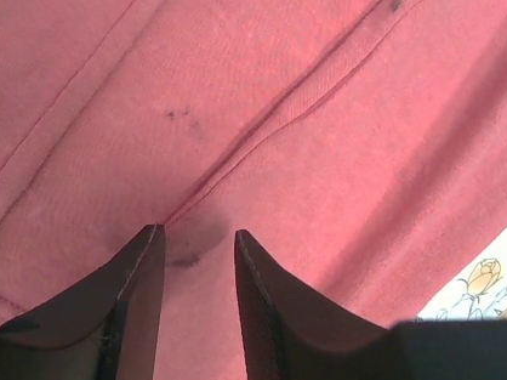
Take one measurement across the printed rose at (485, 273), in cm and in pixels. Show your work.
Physical size ≈ 1.9 cm
Opposite edges: (467, 292), (498, 261)
Apparent size = sqrt((498 - 467)^2 + (292 - 261)^2) = 44 px
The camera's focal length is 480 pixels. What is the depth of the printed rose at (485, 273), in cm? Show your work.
Distance from the camera = focal length * physical size / apparent size = 480 * 1.9 / 44 = 20.7 cm
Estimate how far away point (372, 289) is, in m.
0.190
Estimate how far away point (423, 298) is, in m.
0.199
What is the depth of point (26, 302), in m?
0.159
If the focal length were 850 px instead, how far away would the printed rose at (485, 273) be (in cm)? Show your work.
Distance from the camera = focal length * physical size / apparent size = 850 * 1.9 / 44 = 36.7 cm
